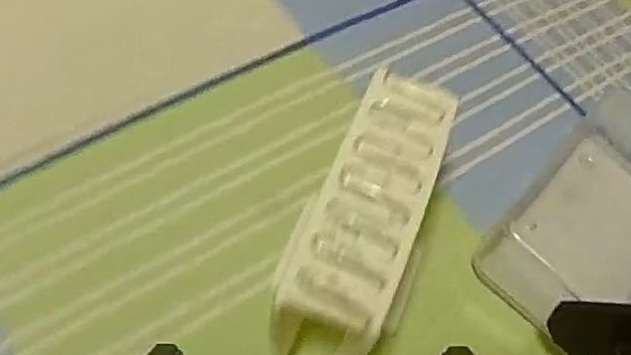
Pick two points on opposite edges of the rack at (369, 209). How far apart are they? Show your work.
True span: about 2.9 cm
Edge pixels: (307, 203), (417, 243)
Span in the image = sqrt((417 - 307)^2 + (243 - 203)^2) = 117 px
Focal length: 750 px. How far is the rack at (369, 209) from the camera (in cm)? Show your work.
Distance from the camera = focal length * true span / span in the image = 750 * 2.9 / 117 = 18.6 cm
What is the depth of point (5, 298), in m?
0.203
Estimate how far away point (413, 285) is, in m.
0.228
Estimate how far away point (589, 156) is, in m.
0.269
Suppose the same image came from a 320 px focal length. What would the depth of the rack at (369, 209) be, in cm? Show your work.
Distance from the camera = focal length * true span / span in the image = 320 * 2.9 / 117 = 7.9 cm
